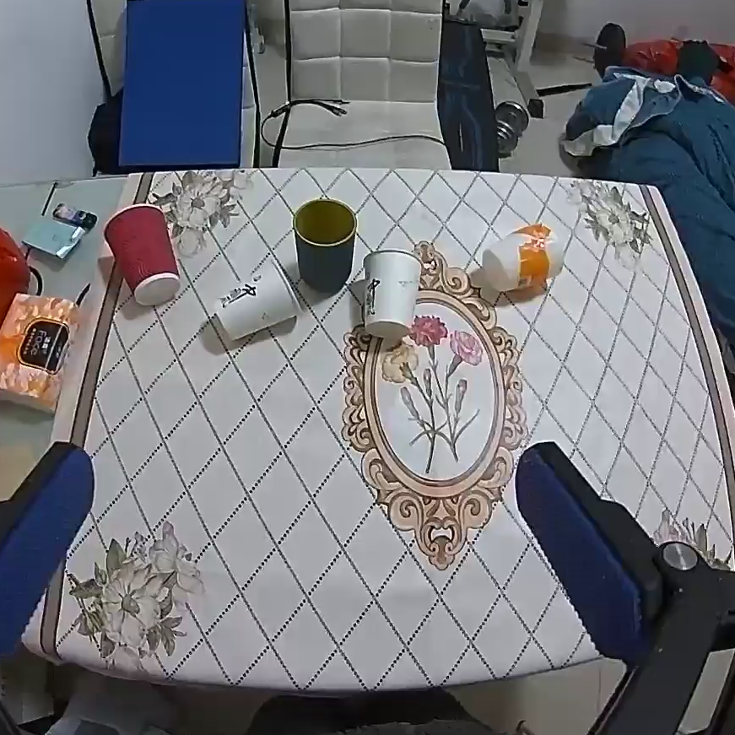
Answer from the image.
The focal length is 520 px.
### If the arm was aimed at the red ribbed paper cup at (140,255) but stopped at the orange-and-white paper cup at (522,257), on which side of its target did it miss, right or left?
Right.

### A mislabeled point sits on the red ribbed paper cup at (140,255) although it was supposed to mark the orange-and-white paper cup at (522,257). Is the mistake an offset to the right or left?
Left.

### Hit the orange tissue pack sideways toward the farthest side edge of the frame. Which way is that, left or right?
Right.

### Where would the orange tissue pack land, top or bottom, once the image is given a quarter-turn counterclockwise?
Bottom.

